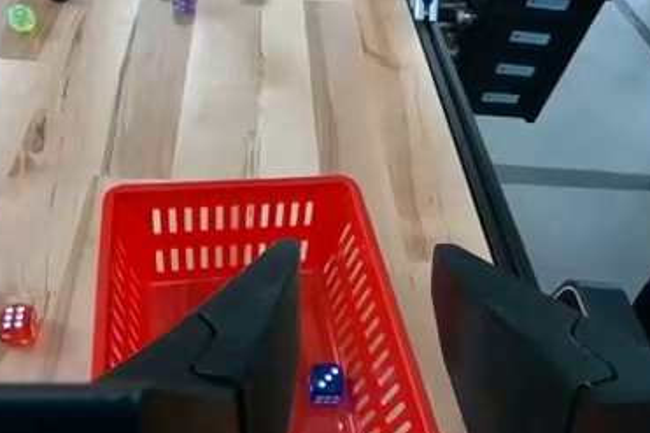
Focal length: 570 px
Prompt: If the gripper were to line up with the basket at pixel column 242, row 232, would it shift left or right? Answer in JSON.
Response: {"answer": "left"}

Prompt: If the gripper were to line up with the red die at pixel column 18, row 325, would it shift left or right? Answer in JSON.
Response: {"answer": "left"}

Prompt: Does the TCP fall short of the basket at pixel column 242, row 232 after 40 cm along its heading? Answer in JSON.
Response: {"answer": false}

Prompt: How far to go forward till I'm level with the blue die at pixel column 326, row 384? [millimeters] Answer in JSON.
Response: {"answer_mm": 102}

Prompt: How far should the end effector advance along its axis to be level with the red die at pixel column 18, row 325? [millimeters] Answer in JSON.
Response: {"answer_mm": 110}

